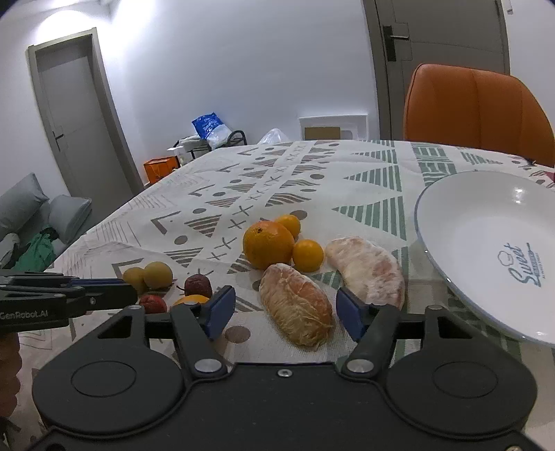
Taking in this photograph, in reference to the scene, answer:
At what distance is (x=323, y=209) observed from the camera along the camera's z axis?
265 mm

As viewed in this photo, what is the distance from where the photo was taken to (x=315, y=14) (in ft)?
3.888

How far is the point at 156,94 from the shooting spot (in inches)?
77.46

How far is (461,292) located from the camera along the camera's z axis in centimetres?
11.3

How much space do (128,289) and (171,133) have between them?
241.6 centimetres

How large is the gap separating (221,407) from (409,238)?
20.9cm

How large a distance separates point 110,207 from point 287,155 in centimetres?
264.3

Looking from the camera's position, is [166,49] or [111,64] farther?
[111,64]

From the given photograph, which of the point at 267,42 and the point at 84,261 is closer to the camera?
the point at 84,261

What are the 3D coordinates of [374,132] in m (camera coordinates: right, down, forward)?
(0.575, -0.617, 1.514)

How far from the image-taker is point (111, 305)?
14.7 cm

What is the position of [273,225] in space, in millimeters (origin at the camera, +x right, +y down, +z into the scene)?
(-9, -3, 211)

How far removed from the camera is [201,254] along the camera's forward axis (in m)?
0.252

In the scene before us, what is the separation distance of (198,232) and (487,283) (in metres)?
0.286

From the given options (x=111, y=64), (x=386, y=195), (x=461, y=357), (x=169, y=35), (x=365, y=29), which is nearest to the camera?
(x=461, y=357)

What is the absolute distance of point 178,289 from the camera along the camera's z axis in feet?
0.702

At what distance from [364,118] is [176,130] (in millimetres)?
1651

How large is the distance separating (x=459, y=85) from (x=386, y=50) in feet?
3.157

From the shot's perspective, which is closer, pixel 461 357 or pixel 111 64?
pixel 461 357

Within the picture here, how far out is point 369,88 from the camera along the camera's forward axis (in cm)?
136.5

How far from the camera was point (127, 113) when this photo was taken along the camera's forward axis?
84.67 inches

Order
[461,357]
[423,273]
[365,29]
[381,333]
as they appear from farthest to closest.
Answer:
[365,29] > [423,273] > [381,333] > [461,357]

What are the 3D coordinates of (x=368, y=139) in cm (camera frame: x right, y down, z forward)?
(53.5, -57.6, 153.7)
